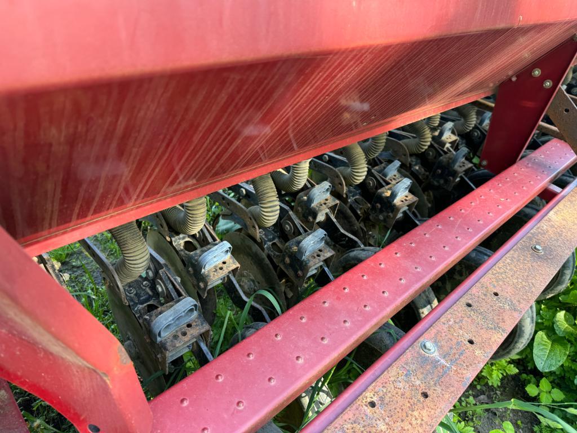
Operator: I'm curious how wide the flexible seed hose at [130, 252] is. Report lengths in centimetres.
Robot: About 5 centimetres across.
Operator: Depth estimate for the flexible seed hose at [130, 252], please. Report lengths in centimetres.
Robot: The depth is 112 centimetres.
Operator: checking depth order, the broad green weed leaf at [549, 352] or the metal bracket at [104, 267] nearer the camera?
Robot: Should be the metal bracket.
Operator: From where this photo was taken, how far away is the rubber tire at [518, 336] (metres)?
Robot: Its depth is about 1.35 metres.
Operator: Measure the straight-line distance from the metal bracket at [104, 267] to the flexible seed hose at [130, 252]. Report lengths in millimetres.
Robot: Approximately 85 millimetres.
